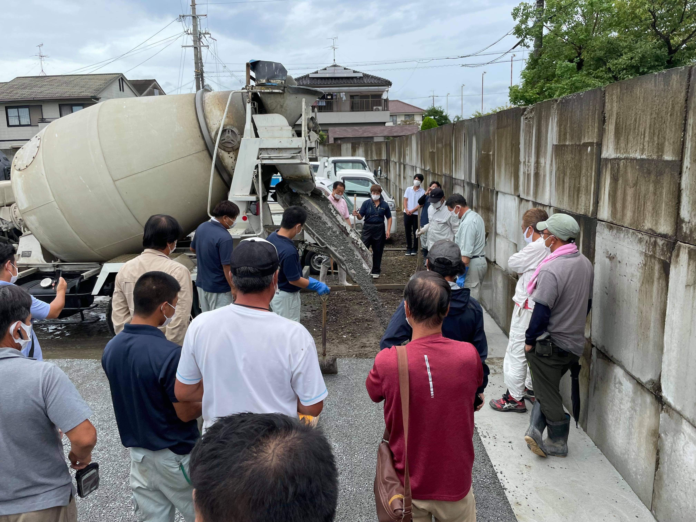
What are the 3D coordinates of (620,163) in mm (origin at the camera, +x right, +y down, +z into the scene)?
(1909, -679, 3660)

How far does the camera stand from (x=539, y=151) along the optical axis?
18.2 ft

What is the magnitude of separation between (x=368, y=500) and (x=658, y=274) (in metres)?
2.35

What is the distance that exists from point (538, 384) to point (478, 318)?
1.28 meters

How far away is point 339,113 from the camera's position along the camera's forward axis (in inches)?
1906

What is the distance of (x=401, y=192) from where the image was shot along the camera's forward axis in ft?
66.9

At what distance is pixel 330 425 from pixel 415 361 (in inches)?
99.9

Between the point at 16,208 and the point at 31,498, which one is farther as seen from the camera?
the point at 16,208

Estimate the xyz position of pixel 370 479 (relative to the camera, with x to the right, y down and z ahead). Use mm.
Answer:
(162, 1582, 3785)

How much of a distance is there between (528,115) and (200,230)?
385 cm

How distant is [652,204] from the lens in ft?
10.6

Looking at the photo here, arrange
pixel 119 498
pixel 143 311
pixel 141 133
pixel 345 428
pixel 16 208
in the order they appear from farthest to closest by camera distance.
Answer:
pixel 16 208 > pixel 141 133 > pixel 345 428 > pixel 119 498 > pixel 143 311

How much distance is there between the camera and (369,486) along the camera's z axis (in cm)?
371

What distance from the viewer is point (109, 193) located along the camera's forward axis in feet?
20.8

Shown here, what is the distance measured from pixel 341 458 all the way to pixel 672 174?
2976 mm

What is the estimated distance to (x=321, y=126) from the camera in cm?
5066

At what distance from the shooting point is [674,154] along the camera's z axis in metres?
3.00

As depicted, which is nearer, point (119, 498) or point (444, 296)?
point (444, 296)

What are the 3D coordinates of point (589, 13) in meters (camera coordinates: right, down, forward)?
(8.38, -8.59, 18.12)

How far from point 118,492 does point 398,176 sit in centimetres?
1866

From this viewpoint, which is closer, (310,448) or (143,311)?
(310,448)

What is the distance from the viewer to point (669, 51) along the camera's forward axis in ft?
53.9

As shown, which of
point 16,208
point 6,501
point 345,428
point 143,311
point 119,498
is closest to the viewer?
point 6,501
